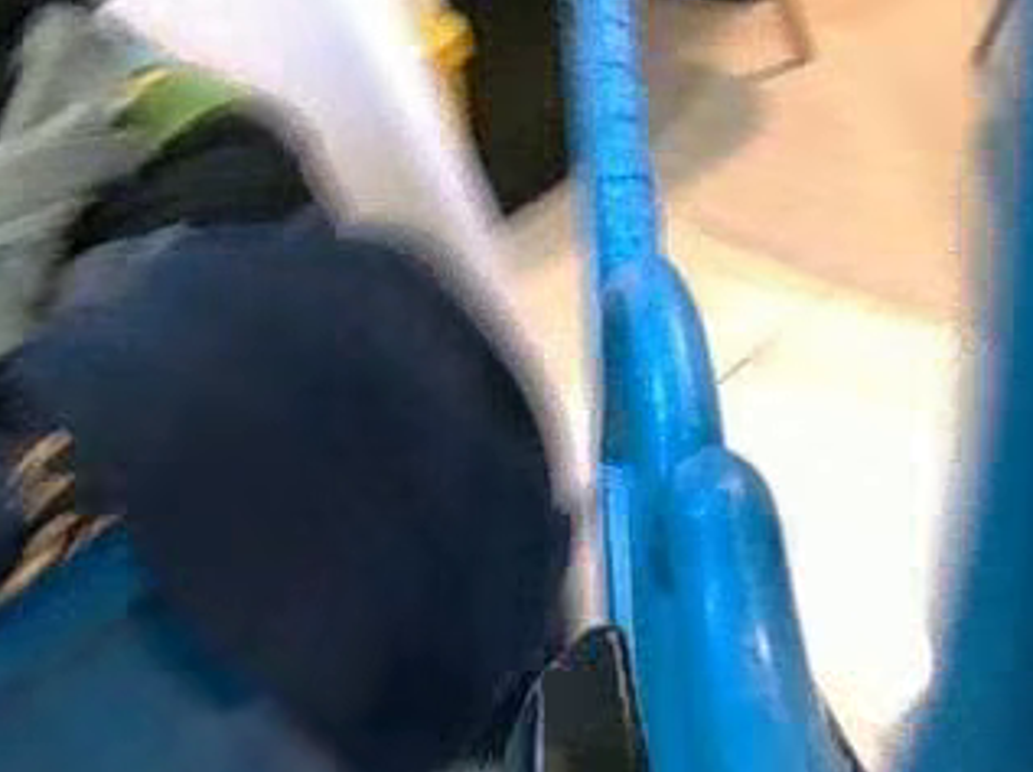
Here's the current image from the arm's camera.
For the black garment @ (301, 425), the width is 9.5 cm.
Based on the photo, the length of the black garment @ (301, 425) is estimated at 14.0 cm.
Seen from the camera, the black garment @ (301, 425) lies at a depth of 28.9 cm.
